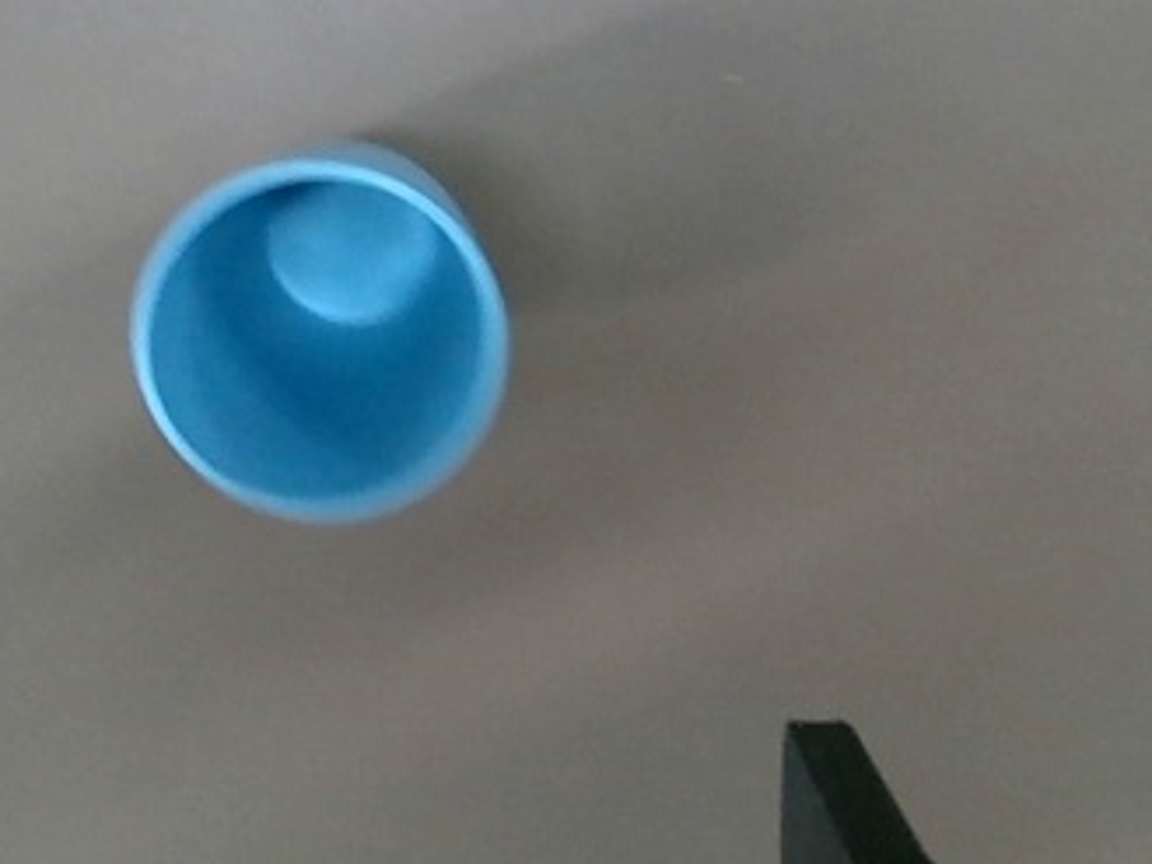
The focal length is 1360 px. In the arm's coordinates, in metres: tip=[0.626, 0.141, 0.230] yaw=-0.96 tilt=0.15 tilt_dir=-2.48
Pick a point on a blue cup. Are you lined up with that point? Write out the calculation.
Blue cup: pixel (316, 337)
Where the gripper would land: (429, 256)
Error right in the image: about -0.034 m
Error up in the image: about -0.022 m
Image right, in the arm's axes = (cos(yaw), sin(yaw)) = (cos(-0.96), sin(-0.96)) = (0.574, -0.819)
Image up, in the arm's axes = (-sin(yaw), cos(yaw)) = (0.819, 0.574)
Move = error right * image right + error up * image up = -0.034 * (0.574, -0.819) + (-0.022) * (0.819, 0.574) = (-0.038, 0.015) m
New position = tip + move = (0.626, 0.141) + (-0.038, 0.015) = (0.588, 0.156) m
Length of the move = sqrt((-0.038)^2 + 0.015^2) = 0.041 m
Lined up (within 0.02 m)? 0.041 >= 0.02, so no
